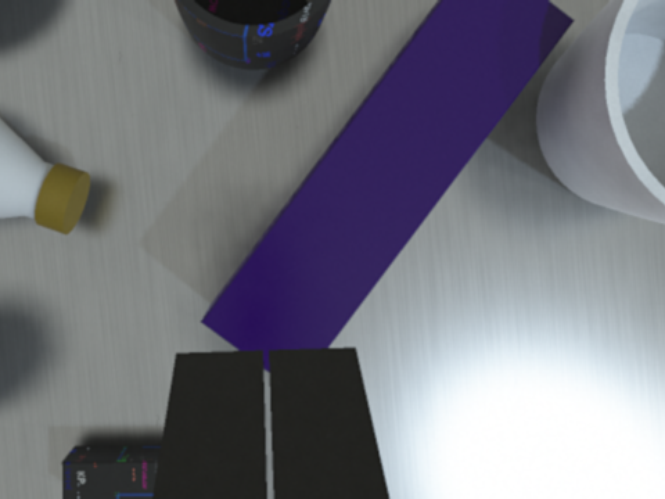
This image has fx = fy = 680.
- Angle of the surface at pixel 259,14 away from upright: 90°
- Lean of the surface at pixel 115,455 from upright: 1°
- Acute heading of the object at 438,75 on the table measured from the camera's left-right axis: 53°
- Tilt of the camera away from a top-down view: 7°
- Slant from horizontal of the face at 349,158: 0°
